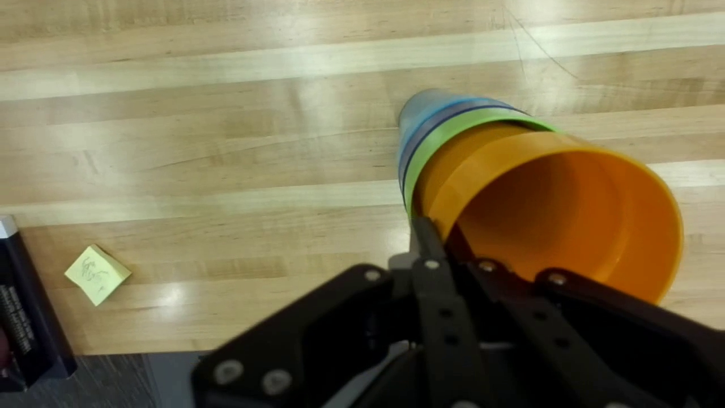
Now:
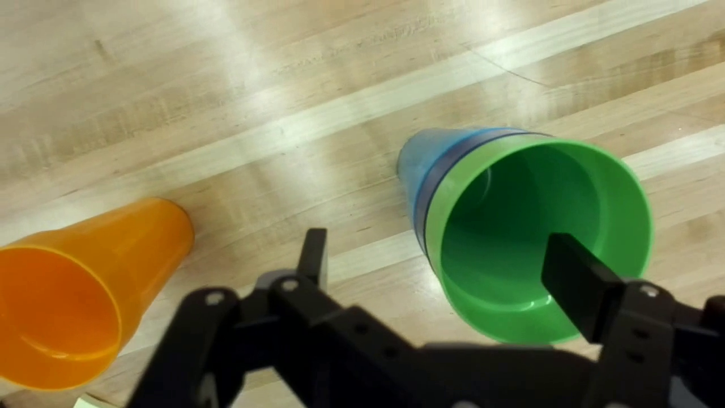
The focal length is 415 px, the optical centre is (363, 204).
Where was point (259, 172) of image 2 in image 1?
[300, 88]
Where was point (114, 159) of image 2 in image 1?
[169, 40]
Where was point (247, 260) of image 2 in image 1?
[267, 165]
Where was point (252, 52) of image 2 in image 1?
out of view
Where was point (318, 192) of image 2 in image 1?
[347, 122]
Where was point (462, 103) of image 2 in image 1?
[500, 75]
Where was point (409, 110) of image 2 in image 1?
[450, 69]
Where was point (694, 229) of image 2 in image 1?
hidden
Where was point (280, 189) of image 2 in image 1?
[314, 110]
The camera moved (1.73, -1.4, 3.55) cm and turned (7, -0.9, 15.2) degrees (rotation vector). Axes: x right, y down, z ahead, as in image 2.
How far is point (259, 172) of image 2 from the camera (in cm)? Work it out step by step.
In image 1: (300, 88)
Lens distortion: small
Corrected for the turn = (300, 88) rotated by (-7, 0.9, -15.2) degrees = (287, 160)
Parallax in x = 287 - 259 = 28 px
Pixels from centre = 287 - 363 = -76 px
Depth = (focal length × move right - pixels from centre × move ahead) / parallax = (415 × 1.73 - (-76) × 3.55) / 28 = (717.95 - (-269.8)) / 28 = 987.75 / 28 = 35.3 cm
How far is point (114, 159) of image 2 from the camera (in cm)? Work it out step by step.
In image 1: (169, 40)
Lens distortion: small
Corrected for the turn = (169, 40) rotated by (-7, 0.9, -15.2) degrees = (155, 149)
Parallax in x = 155 - 114 = 41 px
Pixels from centre = 155 - 363 = -208 px
Depth = (focal length × move right - pixels from centre × move ahead) / parallax = (415 × 1.73 - (-208) × 3.55) / 41 = (717.95 - (-738.4)) / 41 = 1456.35 / 41 = 35.5 cm
